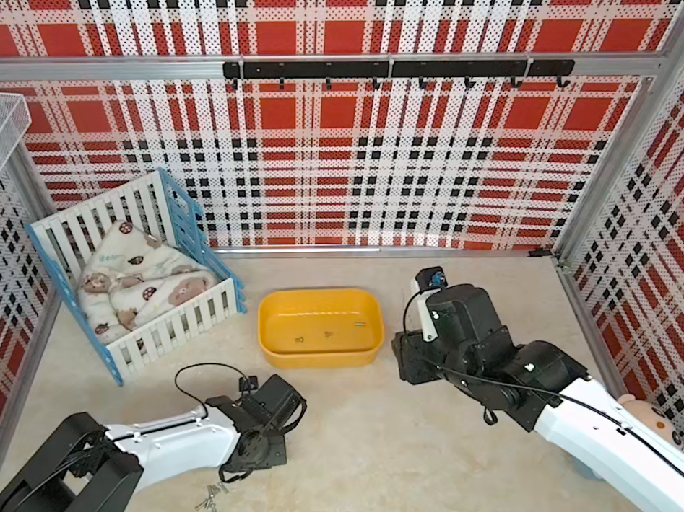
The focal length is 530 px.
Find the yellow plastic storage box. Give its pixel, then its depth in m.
(299, 328), 1.089 m
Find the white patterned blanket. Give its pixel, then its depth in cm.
(128, 275), 116.7 cm
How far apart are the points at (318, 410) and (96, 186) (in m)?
0.681
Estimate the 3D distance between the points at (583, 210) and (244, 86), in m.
0.775
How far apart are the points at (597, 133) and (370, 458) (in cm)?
77.5
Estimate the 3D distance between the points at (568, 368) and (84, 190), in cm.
101.6
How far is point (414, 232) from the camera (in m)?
1.270
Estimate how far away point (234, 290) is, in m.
1.070
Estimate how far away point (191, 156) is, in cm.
109.7
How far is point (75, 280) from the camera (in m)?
1.121
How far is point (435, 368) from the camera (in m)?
0.664
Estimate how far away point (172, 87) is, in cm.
97.0
